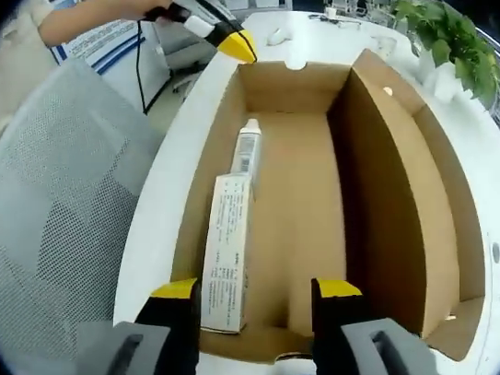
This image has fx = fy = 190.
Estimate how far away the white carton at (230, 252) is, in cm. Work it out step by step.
Physical size ≈ 2.8 cm
Edge pixels: (204, 251), (246, 254)
Size in the image = √((246 − 204)² + (254 − 251)²) = 42 px
Distance from the camera = focal length × physical size ÷ size in the image = 190 × 2.8 ÷ 42 = 12.7 cm
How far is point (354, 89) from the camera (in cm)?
19.1
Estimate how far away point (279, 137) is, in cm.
25.0
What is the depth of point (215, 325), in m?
0.102
